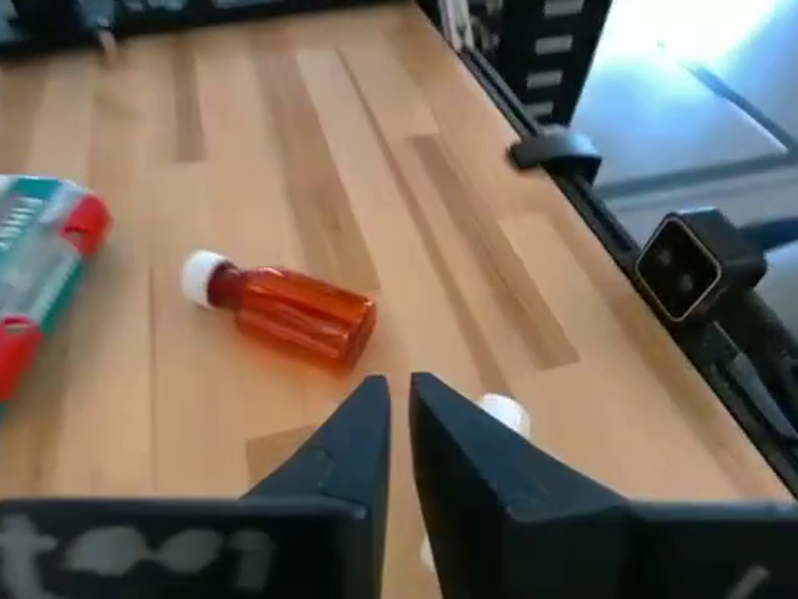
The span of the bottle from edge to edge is 4.0 cm.
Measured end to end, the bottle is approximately 10.8 cm.
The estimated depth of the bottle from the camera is 27.8 cm.
